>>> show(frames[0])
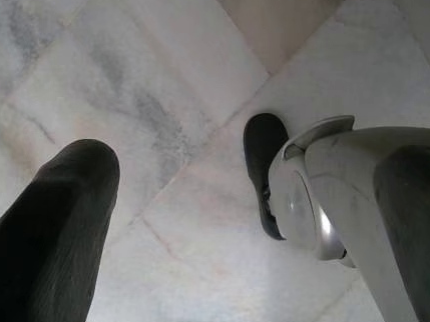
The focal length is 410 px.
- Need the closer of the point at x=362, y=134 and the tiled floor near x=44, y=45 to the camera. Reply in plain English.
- The point at x=362, y=134.
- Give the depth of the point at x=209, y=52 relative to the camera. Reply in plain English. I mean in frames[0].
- The point at x=209, y=52 sits about 59.9 cm away.
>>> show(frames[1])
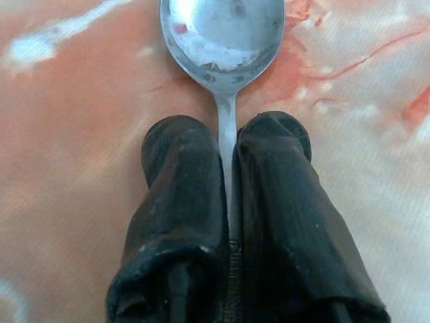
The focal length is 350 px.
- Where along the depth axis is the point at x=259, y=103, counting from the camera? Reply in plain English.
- Roughly 11.6 cm.
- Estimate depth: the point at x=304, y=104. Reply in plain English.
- Close to 10.8 cm.
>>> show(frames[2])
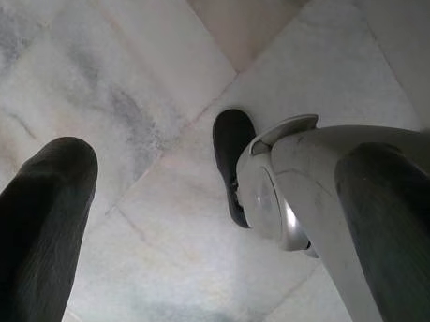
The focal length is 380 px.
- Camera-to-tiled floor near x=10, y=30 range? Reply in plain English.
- The camera is 57.5 cm from the tiled floor near x=10, y=30.
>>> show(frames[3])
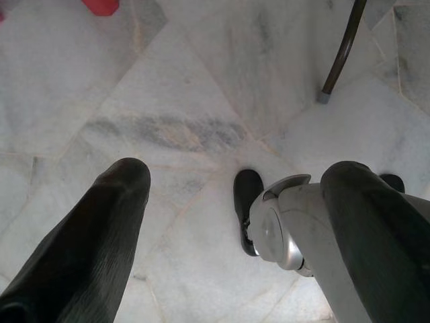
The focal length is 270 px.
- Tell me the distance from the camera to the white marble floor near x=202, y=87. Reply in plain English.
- About 62.3 cm.
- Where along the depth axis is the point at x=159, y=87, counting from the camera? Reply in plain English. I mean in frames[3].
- Depth: 62.6 cm.
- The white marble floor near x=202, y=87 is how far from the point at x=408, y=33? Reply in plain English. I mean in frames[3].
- Best guess: 48.3 cm.
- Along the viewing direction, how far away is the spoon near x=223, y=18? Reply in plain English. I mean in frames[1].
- I'd estimate 12.4 cm.
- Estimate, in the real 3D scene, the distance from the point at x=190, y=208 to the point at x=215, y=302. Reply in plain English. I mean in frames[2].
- About 16.5 cm.
